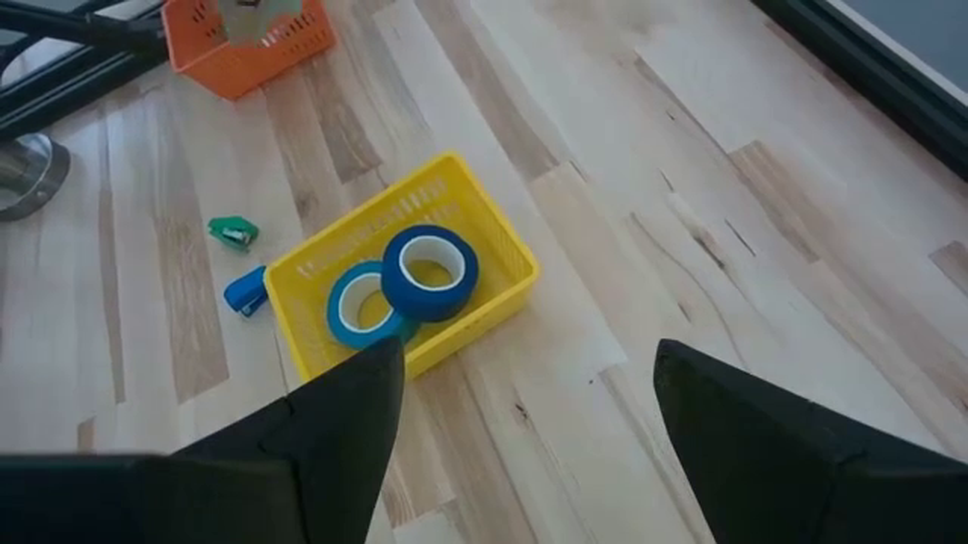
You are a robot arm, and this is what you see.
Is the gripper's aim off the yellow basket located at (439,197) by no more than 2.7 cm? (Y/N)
N.
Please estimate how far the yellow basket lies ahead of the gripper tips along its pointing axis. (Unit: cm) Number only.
24.4
